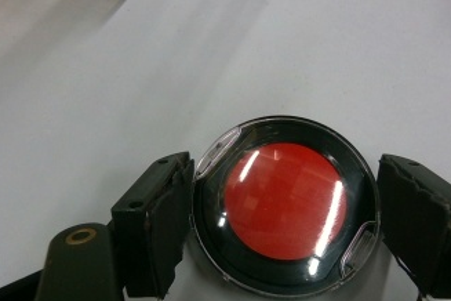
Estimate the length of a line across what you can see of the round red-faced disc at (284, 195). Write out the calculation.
Physical span ~ 3.7 cm
Edge pixels: (284, 142), (284, 260)
Apparent span = 260 - 142 = 118 px
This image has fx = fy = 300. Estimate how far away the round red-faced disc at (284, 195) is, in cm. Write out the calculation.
Distance from the camera = focal length * physical span / apparent span = 300 * 3.7 / 118 = 9.4 cm
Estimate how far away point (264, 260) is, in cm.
9.2
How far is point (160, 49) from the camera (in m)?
0.134
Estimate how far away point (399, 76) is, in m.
0.128
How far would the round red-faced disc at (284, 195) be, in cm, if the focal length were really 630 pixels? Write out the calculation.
Distance from the camera = focal length * physical span / apparent span = 630 * 3.7 / 118 = 19.8 cm
